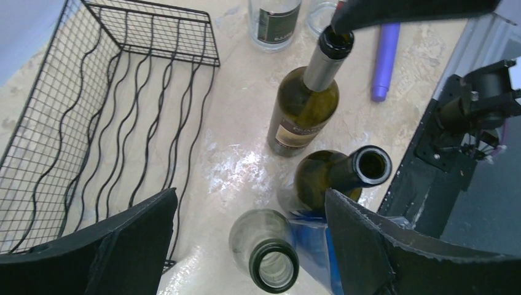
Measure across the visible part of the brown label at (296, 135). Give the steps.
Actual size: about 5.1 cm
Edge pixels: (276, 132), (313, 138)
Size in the image = sqrt((313 - 276)^2 + (138 - 132)^2) = 37 px
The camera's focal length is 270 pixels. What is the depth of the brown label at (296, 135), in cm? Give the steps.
Distance = focal length * actual size / size in the image = 270 * 5.1 / 37 = 37.2 cm
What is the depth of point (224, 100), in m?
0.501
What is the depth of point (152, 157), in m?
0.466
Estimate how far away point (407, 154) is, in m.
0.492
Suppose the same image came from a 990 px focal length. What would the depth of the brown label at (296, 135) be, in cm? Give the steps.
Distance = focal length * actual size / size in the image = 990 * 5.1 / 37 = 136.5 cm
